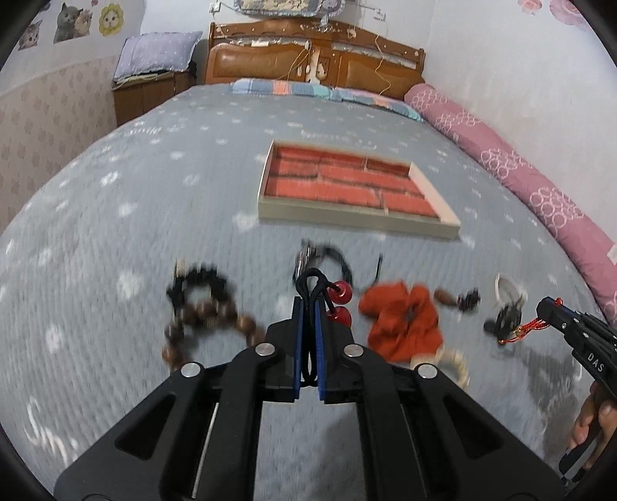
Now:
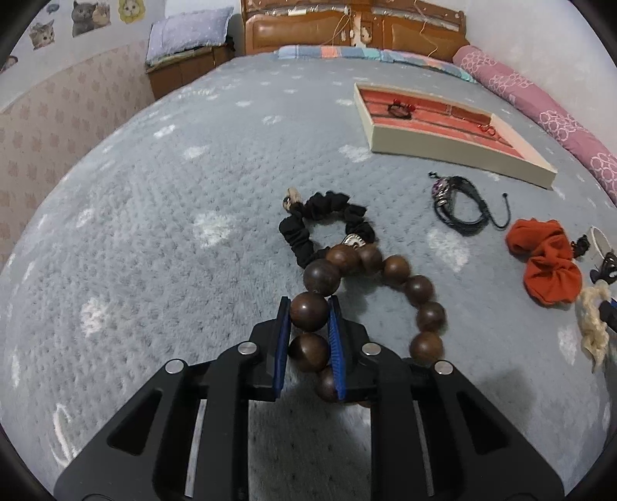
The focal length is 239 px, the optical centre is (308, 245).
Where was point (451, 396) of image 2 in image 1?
on the gripper
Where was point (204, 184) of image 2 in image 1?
[128, 245]
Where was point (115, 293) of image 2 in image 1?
[68, 324]
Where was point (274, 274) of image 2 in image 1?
[161, 322]
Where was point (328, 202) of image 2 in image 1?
[200, 275]
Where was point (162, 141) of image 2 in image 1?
[105, 191]
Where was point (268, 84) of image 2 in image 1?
[206, 130]
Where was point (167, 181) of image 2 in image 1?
[103, 237]
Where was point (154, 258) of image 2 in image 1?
[92, 302]
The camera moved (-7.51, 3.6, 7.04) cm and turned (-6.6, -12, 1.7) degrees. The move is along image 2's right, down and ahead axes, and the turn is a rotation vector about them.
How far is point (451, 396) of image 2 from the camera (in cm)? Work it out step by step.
Same point in image 1: it moves with the camera, so can't triangulate
Depth ~ 4.8 cm
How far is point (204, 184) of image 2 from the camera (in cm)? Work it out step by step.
Same point in image 1: (128, 245)
Lens distortion: too large to triangulate
Depth ~ 21.8 cm
